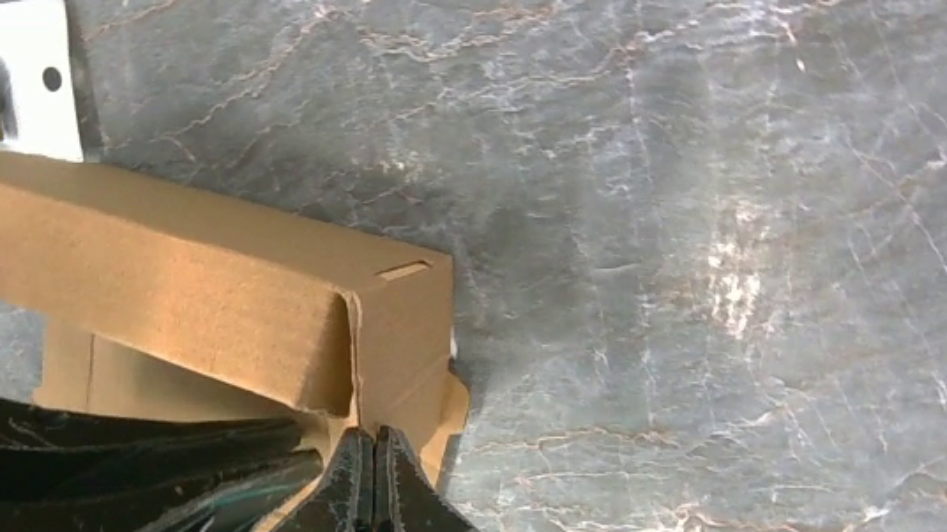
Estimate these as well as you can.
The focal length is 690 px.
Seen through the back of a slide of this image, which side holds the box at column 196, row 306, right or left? Right
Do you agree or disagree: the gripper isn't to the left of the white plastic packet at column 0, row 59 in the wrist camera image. Agree
